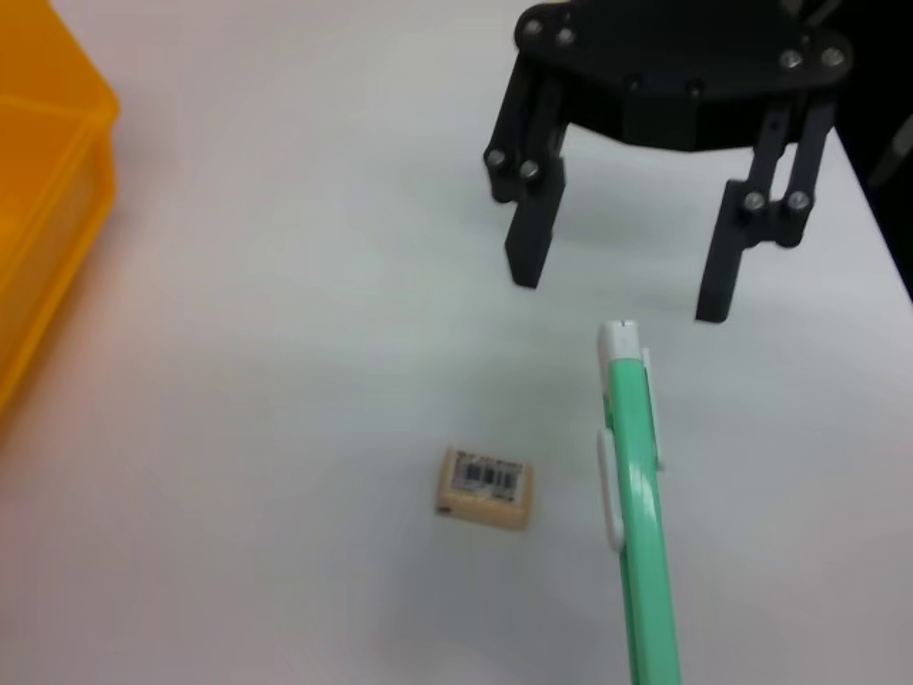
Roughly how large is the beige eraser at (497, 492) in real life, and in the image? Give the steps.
Actual span ≈ 3.3 cm
Edges: (440, 480), (531, 499)
Span in pixels = √((531 - 440)² + (499 - 480)²) = 93 px
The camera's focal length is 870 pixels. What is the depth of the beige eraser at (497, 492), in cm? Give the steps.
Distance from the camera = focal length × actual span / span in pixels = 870 × 3.3 / 93 = 30.9 cm
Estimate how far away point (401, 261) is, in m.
0.39
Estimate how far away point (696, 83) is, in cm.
22.7
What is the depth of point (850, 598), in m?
0.32
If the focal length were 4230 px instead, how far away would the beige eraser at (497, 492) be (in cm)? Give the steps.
Distance from the camera = focal length × actual span / span in pixels = 4230 × 3.3 / 93 = 150.1 cm
